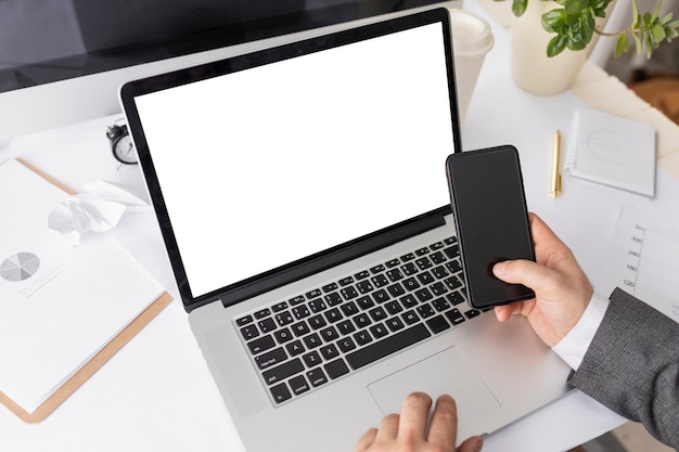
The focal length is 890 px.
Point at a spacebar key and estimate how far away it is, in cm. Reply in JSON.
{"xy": [387, 346], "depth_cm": 97.8}
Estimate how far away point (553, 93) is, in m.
1.321
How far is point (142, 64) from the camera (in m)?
1.038
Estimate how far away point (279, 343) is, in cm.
97.2
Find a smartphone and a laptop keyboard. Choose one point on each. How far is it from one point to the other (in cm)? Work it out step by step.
Smartphone: pixel (489, 221), depth ≈ 98.3 cm
Laptop keyboard: pixel (355, 320), depth ≈ 99.3 cm
Gap across the image ≈ 18.5 cm
Depth gap = 99.3 - 98.3 = 1.0 cm
Straight-line distance = √(gap across the image² + depth gap²) = √(18.5² + 1.0²) = 18.5 cm
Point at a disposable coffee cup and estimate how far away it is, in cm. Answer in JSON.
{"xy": [468, 53], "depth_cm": 113.0}
